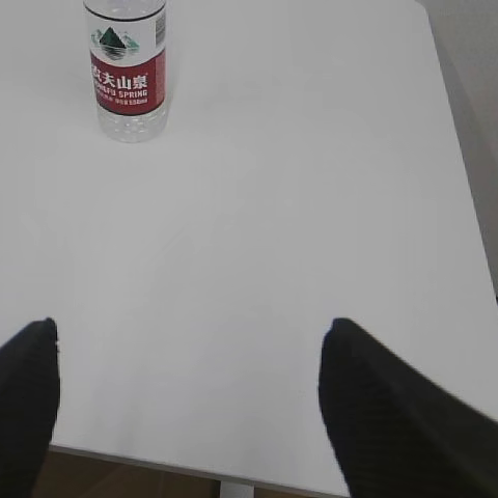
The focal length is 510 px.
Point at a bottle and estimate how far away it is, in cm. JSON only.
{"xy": [126, 28], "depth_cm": 37.1}
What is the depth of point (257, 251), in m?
0.393
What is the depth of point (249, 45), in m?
0.555
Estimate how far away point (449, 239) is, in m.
0.407
